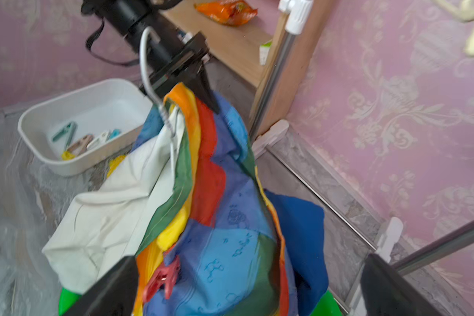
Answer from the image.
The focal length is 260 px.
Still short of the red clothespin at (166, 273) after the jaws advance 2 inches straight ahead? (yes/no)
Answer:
yes
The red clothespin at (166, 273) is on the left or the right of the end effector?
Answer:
The red clothespin at (166, 273)? left.
